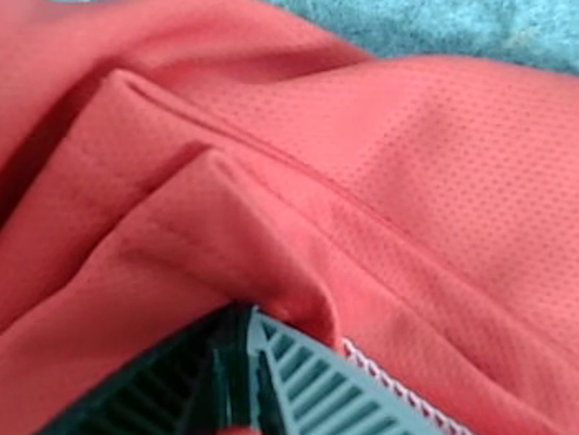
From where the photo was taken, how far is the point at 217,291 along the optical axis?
13.0 cm

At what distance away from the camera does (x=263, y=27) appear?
0.410 feet

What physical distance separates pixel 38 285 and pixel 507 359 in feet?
0.273

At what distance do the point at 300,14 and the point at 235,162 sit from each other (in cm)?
3.2

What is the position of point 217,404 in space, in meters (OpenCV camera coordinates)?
(-0.011, 0.028, 0.115)

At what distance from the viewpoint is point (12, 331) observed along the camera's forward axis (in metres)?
0.126

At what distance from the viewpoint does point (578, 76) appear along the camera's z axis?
133mm

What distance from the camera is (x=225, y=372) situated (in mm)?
115

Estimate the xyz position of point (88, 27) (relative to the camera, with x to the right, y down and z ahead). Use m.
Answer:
(-0.030, -0.029, 0.112)

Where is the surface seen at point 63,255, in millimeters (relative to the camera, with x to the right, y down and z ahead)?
(-38, 6, 126)

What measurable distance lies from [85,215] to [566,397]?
9.1 centimetres

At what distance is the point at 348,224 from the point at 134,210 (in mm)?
37

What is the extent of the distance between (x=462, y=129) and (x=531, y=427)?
0.054 metres

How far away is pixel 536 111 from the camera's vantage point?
5.05 inches

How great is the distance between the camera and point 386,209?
5.25 inches

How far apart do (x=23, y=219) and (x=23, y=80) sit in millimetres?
25

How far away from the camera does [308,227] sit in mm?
129

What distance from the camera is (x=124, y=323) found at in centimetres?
12.9
